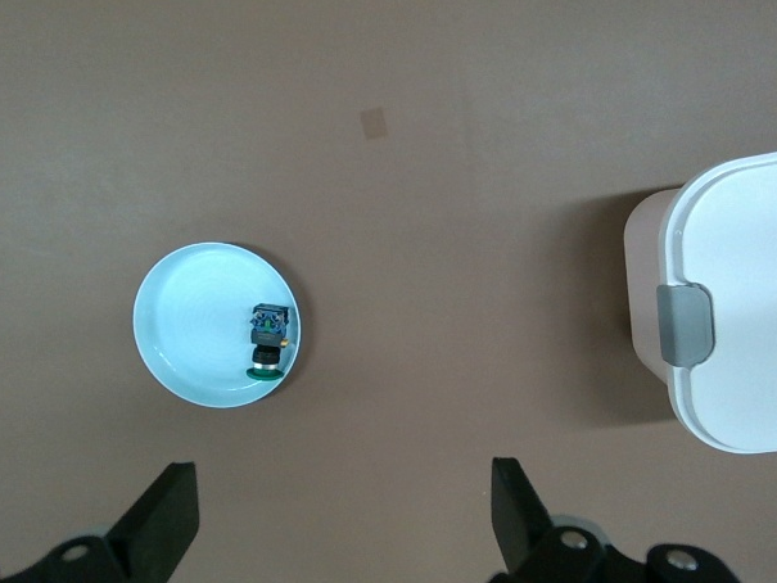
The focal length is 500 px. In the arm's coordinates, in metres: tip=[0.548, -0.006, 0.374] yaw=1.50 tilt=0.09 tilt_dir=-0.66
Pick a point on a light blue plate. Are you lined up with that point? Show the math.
Light blue plate: at (197, 299)
Spot straight below the gripper: (387, 279)
Gap right in the image ~ -0.212 m
Gap up in the image ~ -0.019 m
Image right, in the arm's axes = (cos(yaw), sin(yaw)) = (cos(1.50), sin(1.50)) = (0.071, 0.997)
Image up, in the arm's axes = (-sin(yaw), cos(yaw)) = (-0.997, 0.071)
Move = gap right * image right + gap up * image up = -0.212 * (0.071, 0.997) + (-0.019) * (-0.997, 0.071) = (0.004, -0.213) m
Target = tip + move = (0.548, -0.006) + (0.004, -0.213) = (0.552, -0.219) m
Length of the move = sqrt(0.004**2 + (-0.213)**2) = 0.213 m
Lined up (within 0.02 m)? 0.213 >= 0.02, so no
